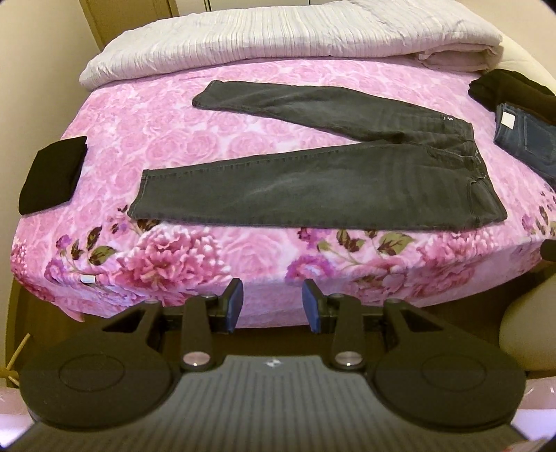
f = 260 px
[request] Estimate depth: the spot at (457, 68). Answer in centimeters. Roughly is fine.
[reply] Its depth is about 82 centimeters.
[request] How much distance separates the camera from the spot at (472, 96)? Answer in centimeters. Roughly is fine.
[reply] Roughly 73 centimeters.
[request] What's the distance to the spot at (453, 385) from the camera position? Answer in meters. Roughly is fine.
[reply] Roughly 0.04 meters from the viewpoint.
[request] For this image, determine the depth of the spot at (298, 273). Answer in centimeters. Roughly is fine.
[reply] 46 centimeters, roughly.
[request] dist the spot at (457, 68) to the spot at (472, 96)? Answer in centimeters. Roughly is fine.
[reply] Close to 23 centimeters.
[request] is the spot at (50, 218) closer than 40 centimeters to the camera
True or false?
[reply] False
